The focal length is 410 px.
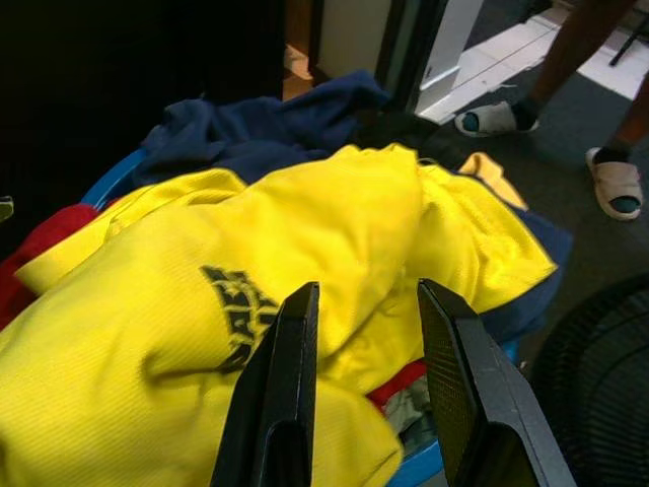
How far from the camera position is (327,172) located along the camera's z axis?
23.3 centimetres

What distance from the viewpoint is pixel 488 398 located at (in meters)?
0.070

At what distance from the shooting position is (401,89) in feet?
3.434

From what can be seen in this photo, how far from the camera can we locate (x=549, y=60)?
0.983 m

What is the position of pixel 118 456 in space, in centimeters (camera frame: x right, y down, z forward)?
(-5.2, 5.3, 9.9)

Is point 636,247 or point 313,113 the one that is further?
point 636,247

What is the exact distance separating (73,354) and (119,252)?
0.052 metres

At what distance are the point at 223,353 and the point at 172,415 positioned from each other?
0.081 feet

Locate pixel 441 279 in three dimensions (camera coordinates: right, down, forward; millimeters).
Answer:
(68, 24, 245)

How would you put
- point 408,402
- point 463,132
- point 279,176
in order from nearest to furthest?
point 279,176 → point 408,402 → point 463,132

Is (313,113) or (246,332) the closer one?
(246,332)

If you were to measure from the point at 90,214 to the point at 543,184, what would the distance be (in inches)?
40.66

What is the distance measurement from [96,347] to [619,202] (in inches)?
45.33

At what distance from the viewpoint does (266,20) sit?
14.03 inches

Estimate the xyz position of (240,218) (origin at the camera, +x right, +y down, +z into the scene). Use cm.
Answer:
(-4.6, -1.1, 21.3)

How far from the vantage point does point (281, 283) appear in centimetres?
18.9

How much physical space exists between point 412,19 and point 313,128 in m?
0.744

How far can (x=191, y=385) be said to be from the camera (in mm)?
125

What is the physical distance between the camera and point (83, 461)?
0.315 ft

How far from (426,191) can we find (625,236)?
94.7 centimetres

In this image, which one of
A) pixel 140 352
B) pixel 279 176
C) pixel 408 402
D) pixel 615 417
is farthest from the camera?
pixel 615 417

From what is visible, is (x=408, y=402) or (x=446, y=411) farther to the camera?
(x=408, y=402)

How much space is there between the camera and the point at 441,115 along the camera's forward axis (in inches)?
44.42
